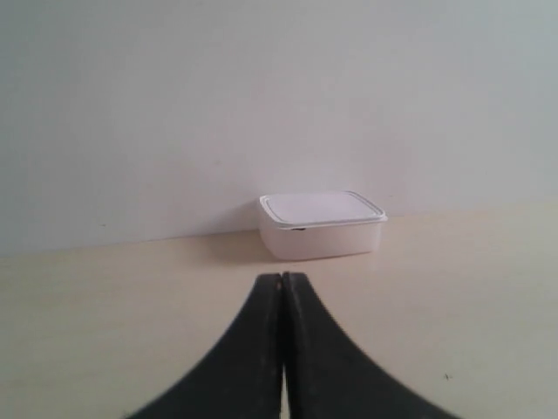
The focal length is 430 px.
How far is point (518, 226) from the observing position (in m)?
0.79

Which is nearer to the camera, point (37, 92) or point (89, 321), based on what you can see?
point (89, 321)

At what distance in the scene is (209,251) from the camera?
0.65 metres

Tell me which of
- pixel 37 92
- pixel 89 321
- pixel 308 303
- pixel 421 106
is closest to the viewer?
pixel 308 303

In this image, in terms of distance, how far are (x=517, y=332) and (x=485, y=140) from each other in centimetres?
42.2

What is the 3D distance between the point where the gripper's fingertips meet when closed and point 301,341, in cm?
3.8

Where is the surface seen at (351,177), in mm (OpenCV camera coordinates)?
(131, -22, 756)

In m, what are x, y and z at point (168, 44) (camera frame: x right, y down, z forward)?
(-0.148, -0.199, 0.588)

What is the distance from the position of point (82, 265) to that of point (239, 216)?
0.803 feet

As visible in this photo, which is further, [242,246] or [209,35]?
[242,246]

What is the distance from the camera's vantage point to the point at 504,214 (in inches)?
33.37

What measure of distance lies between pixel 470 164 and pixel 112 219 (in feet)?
2.12

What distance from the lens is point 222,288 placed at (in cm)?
55.5

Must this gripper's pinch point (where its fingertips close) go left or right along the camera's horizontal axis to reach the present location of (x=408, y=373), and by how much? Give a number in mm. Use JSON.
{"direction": "right", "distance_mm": 126}

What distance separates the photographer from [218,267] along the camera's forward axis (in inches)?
23.87

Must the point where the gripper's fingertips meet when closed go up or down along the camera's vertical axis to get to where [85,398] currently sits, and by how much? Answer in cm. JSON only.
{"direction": "down", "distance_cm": 15.0}

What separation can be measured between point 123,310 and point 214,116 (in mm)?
299

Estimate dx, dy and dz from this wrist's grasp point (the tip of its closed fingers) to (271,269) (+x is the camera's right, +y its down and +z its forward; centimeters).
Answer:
(-1.0, 8.1, 49.0)

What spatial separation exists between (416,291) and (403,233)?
0.623 feet

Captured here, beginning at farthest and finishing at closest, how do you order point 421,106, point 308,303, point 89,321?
1. point 421,106
2. point 89,321
3. point 308,303

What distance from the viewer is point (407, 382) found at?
16.18 inches

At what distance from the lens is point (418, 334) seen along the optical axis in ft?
1.58

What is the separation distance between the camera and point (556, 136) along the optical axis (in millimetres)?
856

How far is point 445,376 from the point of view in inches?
16.57

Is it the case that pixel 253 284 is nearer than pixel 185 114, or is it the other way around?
pixel 253 284

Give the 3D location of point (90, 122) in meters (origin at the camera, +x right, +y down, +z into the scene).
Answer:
(-0.258, -0.093, 0.595)

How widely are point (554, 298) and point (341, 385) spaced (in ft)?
2.03
